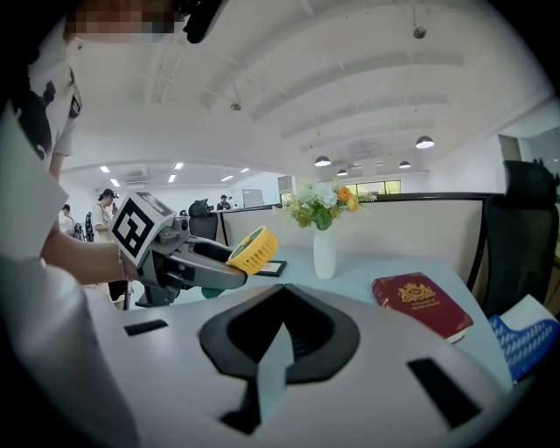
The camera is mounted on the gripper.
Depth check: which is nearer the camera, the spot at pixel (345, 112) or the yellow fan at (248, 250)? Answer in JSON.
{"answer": "yellow fan at (248, 250)"}
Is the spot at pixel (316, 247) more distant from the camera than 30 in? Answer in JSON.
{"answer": false}
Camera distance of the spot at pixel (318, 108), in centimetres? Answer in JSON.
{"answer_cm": 292.8}
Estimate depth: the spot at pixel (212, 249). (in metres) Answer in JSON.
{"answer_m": 0.209}
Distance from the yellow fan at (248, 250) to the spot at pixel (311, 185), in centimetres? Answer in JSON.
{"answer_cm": 24.6}
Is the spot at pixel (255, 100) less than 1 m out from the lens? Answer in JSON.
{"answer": false}
